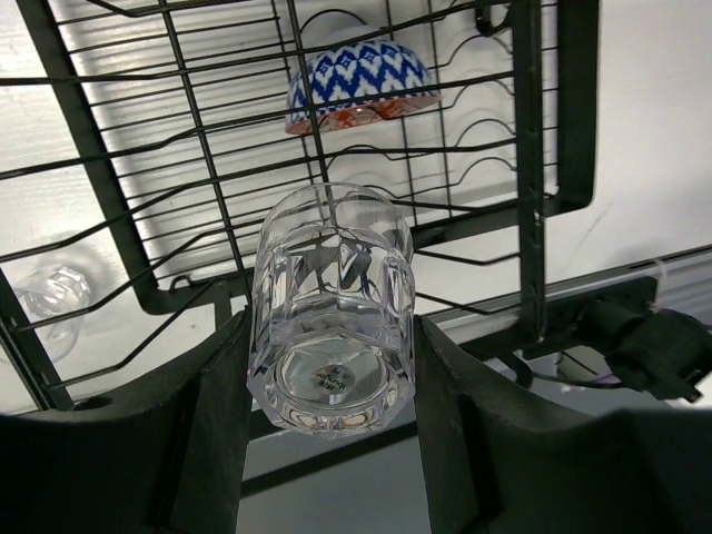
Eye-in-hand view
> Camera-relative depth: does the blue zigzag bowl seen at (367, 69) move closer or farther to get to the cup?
closer
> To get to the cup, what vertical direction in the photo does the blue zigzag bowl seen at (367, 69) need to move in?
down
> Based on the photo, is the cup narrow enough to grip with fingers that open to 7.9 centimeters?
yes
